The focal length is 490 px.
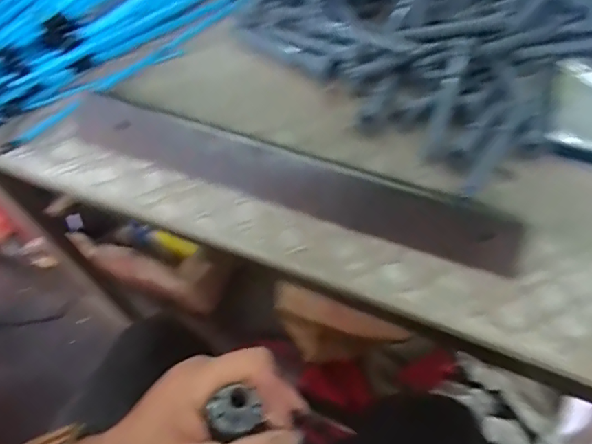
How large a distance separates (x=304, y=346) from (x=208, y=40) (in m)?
0.736

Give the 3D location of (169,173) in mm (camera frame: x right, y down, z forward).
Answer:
(-90, -34, 347)

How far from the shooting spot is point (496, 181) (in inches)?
13.09

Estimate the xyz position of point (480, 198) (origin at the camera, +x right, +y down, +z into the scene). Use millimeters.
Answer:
(122, -15, 324)

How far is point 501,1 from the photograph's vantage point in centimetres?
38.1

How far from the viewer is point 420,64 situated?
1.213 ft

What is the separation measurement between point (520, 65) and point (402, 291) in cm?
20.7

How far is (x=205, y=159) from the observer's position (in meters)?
0.343

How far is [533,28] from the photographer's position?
376 millimetres

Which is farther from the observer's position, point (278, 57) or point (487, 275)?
point (278, 57)

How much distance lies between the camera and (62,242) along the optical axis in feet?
3.325

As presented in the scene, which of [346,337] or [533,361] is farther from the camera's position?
[346,337]

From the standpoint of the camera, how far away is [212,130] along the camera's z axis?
35.8 cm

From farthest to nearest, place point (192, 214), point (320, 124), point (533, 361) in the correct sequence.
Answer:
1. point (320, 124)
2. point (192, 214)
3. point (533, 361)

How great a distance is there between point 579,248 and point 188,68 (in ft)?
1.035

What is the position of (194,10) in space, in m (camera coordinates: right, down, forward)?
(-0.089, -0.185, 0.427)

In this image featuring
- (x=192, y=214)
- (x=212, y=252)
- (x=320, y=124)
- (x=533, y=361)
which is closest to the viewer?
(x=533, y=361)

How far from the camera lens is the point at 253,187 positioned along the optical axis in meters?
0.334

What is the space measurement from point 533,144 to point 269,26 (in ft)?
0.748

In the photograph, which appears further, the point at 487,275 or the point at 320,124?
the point at 320,124

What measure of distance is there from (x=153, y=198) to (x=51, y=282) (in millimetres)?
917

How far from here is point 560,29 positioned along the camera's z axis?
38.0 centimetres

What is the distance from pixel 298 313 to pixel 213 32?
753 mm
